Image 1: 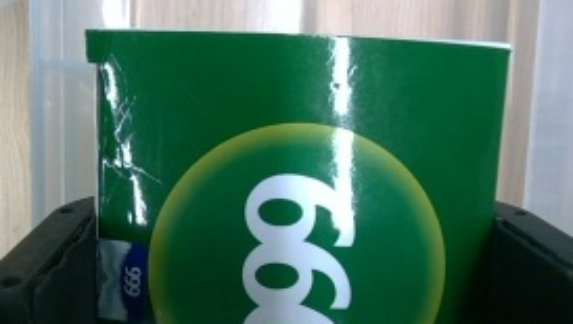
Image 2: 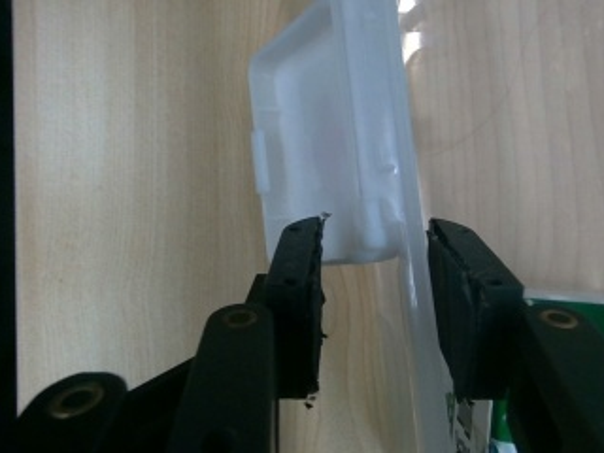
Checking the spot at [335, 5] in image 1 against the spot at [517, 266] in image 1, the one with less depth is the spot at [517, 266] in image 1.
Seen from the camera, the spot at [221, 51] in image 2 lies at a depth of 18.5 cm.
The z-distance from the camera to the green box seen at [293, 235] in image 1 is 8.0 cm.
